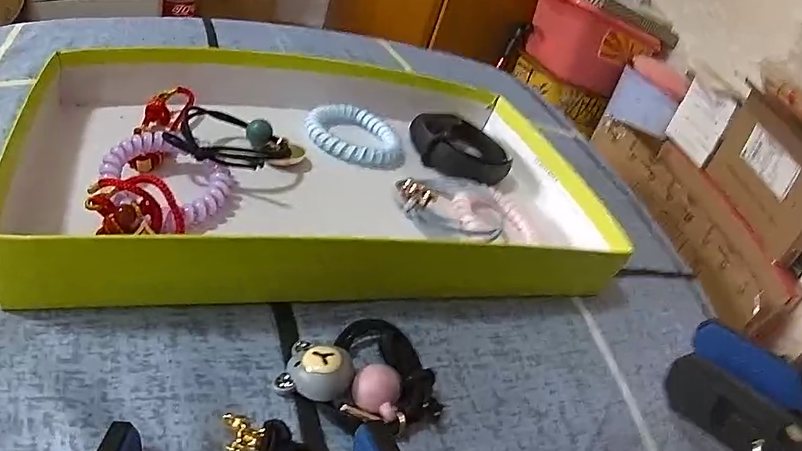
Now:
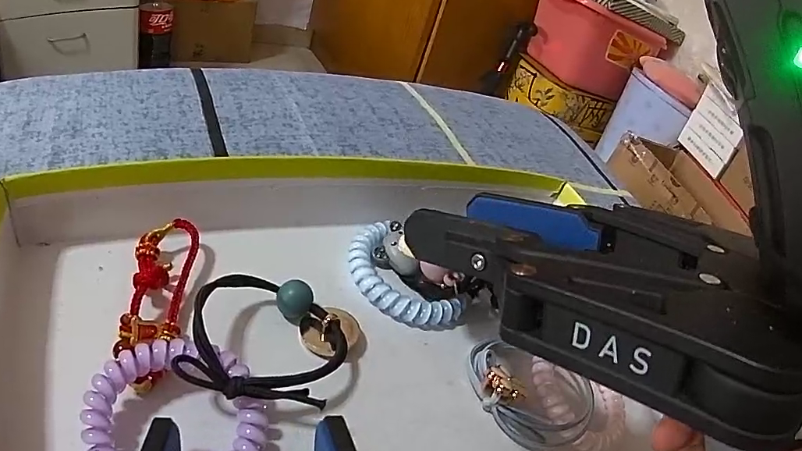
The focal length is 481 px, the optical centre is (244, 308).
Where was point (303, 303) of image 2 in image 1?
[264, 134]
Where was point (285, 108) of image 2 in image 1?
[273, 44]
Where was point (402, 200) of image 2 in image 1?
[354, 93]
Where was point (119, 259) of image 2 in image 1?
[135, 112]
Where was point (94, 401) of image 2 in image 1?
[107, 167]
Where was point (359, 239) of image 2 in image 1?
[315, 111]
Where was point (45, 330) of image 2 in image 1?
[77, 144]
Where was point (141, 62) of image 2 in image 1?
hidden
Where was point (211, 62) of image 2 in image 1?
hidden
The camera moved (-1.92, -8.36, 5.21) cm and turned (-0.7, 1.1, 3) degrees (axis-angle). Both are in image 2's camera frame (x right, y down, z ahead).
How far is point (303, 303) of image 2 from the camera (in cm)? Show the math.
Match in image 1: (264, 134)
Lens distortion: too large to triangulate
Depth ≈ 16.2 cm
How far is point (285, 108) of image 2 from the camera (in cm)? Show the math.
Match in image 1: (273, 44)
Lens distortion: too large to triangulate
Depth ≈ 26.4 cm
